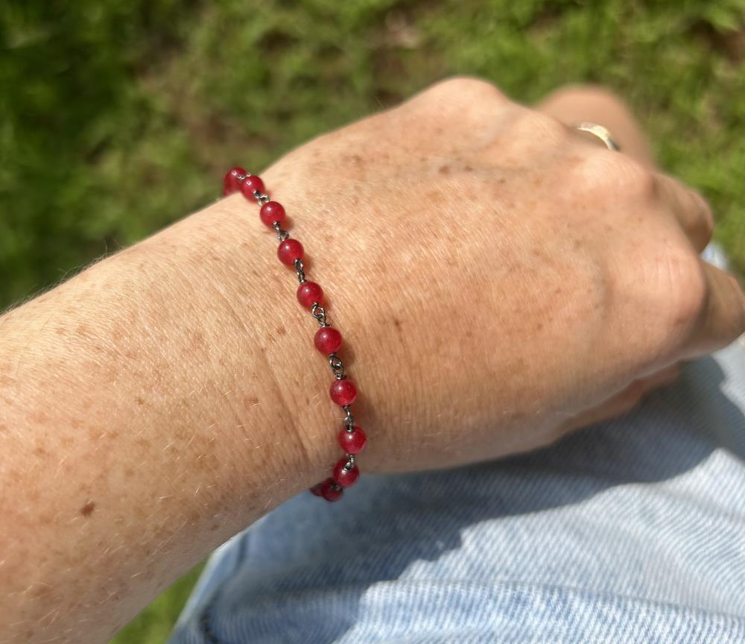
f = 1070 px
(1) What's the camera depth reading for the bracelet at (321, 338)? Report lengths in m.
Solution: 0.190 m.
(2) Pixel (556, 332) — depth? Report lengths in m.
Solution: 0.203 m.
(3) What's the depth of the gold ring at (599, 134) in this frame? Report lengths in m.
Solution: 0.238 m.
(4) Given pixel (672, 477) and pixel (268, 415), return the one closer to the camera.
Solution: Pixel (268, 415).
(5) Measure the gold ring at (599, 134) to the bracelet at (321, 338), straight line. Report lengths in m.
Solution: 0.088 m.
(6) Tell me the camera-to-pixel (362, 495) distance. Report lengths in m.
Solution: 0.230 m.
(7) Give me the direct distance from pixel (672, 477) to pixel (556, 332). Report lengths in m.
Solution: 0.049 m.
